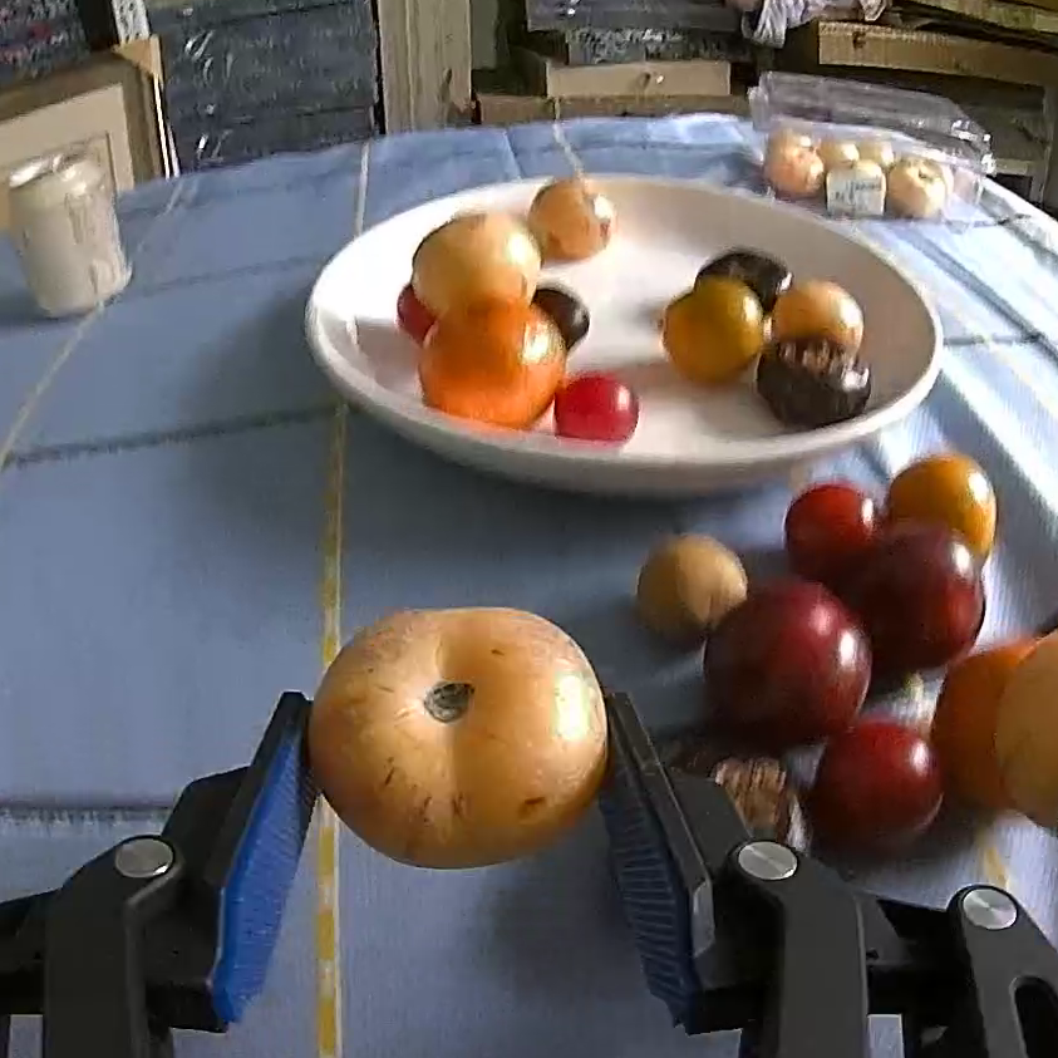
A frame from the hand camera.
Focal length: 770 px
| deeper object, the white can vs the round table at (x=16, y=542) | The white can |
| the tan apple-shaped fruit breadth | 4.3 cm |
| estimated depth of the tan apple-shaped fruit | 10.3 cm |
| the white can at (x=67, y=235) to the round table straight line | 21.3 cm |
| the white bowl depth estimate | 21.1 cm |
